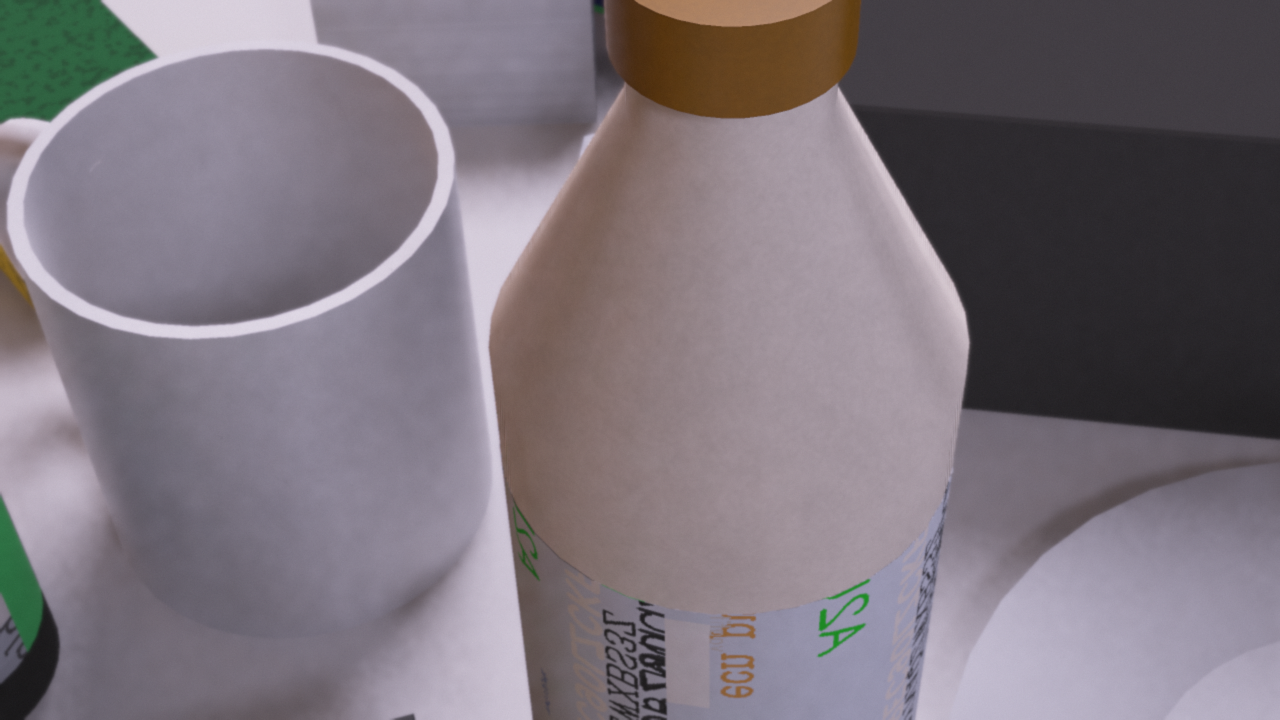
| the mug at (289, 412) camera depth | 358 mm |
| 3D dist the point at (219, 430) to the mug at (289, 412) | 14 mm |
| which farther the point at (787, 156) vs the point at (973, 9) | the point at (973, 9) |
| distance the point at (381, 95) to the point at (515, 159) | 120 mm |
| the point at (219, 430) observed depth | 359 mm |
